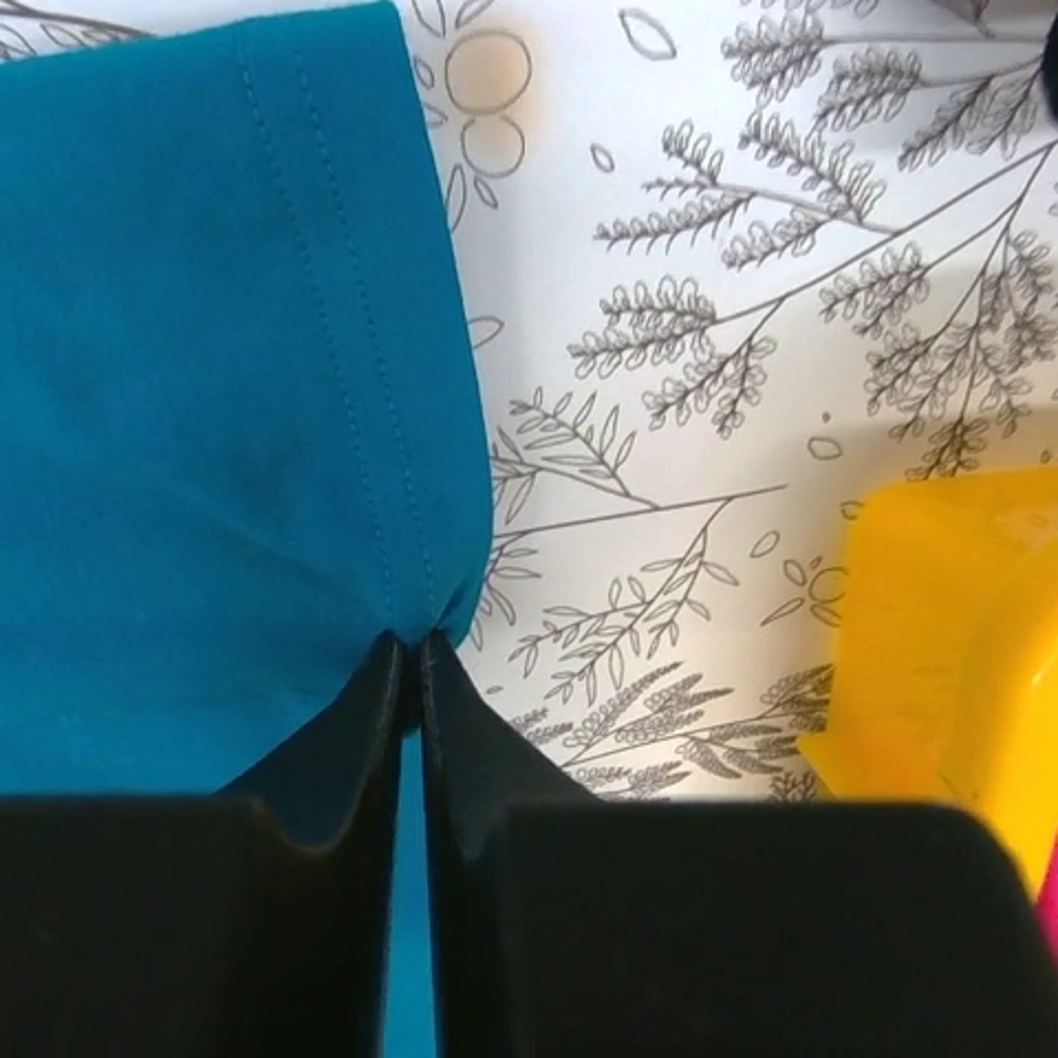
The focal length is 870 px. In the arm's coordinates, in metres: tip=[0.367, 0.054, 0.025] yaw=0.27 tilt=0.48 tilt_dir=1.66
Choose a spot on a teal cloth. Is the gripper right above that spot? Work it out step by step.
Teal cloth: pixel (98, 417)
Spot straight below the gripper: (406, 618)
Error right in the picture ≈ -0.049 m
Error up in the picture ≈ 0.041 m
Picture right, in the arm's axes = (cos(yaw), sin(yaw)) = (cos(0.27), sin(0.27)) = (0.964, 0.267)
Picture up, in the arm's axes = (-sin(yaw), cos(yaw)) = (-0.267, 0.964)
Move = error right * picture right + error up * picture up = -0.049 * (0.964, 0.267) + 0.041 * (-0.267, 0.964) = (-0.058, 0.026) m
Target = tip + move = (0.367, 0.054) + (-0.058, 0.026) = (0.309, 0.080) m
Distance to move = sqrt((-0.058)^2 + 0.026^2) = 0.064 m
Lined up (within 0.02 m)? 0.064 >= 0.02, so no
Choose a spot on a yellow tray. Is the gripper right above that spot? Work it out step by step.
Yellow tray: pixel (979, 649)
Spot straight below the gripper: (406, 618)
Error right in the picture ≈ 0.070 m
Error up in the picture ≈ 0.020 m (as if seen from straight overhead; perspective puts the point's pixel below the landing spot)
Picture right, in the arm's axes = (cos(yaw), sin(yaw)) = (cos(0.27), sin(0.27)) = (0.964, 0.267)
Picture up, in the arm's axes = (-sin(yaw), cos(yaw)) = (-0.267, 0.964)
Move = error right * picture right + error up * picture up = 0.070 * (0.964, 0.267) + 0.020 * (-0.267, 0.964) = (0.062, 0.038) m
Target = tip + move = (0.367, 0.054) + (0.062, 0.038) = (0.429, 0.092) m
Distance to move = sqrt(0.062^2 + 0.038^2) = 0.073 m
Lined up (within 0.02 m)? 0.073 >= 0.02, so no
